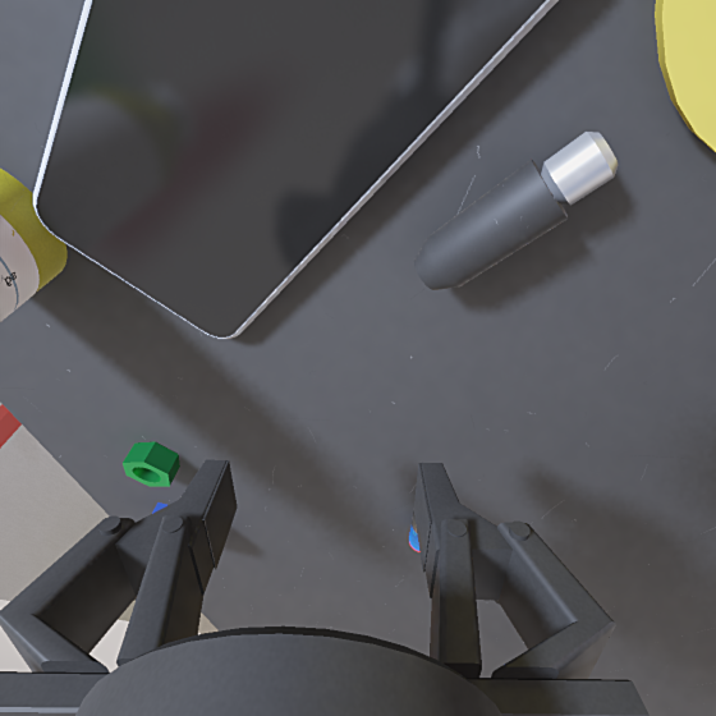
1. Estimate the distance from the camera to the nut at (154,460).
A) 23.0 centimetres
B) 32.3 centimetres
A) 23.0 centimetres
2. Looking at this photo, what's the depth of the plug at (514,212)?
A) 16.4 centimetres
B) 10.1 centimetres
B) 10.1 centimetres
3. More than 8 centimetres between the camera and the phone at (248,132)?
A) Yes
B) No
A) Yes
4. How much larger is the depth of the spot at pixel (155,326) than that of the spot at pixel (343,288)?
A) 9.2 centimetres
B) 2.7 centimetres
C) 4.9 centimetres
B) 2.7 centimetres
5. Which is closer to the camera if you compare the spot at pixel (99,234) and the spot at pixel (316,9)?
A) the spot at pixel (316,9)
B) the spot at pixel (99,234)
A) the spot at pixel (316,9)
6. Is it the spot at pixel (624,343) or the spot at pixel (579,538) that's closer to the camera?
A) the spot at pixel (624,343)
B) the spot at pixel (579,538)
A) the spot at pixel (624,343)
